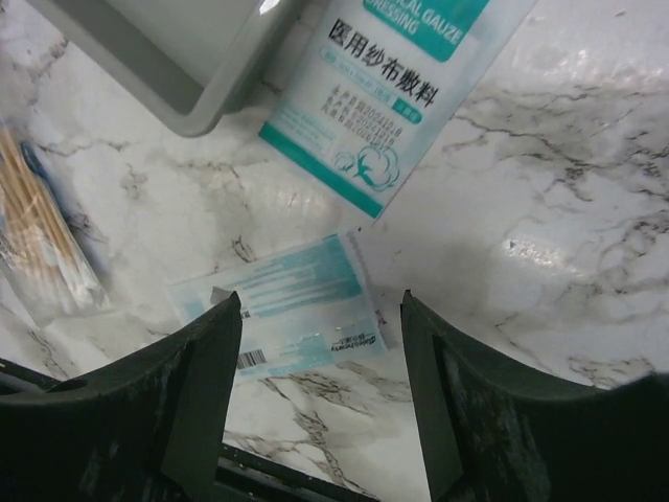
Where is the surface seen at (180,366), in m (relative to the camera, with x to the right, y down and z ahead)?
(-0.035, 0.025, 0.090)

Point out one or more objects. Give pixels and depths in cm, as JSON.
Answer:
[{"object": "gauze dressing packet", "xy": [387, 115], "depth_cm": 15.1}, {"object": "small flat packet", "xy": [282, 303], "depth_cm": 19.3}]

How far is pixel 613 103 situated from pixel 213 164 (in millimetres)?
152

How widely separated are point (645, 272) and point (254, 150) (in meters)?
0.16

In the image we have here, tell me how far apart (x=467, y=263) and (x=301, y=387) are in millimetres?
104

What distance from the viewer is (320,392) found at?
205 mm

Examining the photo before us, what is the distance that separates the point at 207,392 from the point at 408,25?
0.433 ft

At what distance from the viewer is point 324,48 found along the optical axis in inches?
5.86

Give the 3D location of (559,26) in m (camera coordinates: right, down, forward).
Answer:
(0.072, -0.073, 0.130)

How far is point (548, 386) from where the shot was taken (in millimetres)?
69

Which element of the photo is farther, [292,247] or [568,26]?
[292,247]

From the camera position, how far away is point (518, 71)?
138 millimetres

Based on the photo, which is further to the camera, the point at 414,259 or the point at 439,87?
the point at 414,259

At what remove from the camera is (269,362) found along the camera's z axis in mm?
207

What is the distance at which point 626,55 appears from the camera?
0.422ft

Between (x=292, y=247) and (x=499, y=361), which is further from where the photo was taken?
(x=292, y=247)

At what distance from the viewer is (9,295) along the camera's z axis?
0.24 m

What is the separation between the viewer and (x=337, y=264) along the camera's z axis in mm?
179
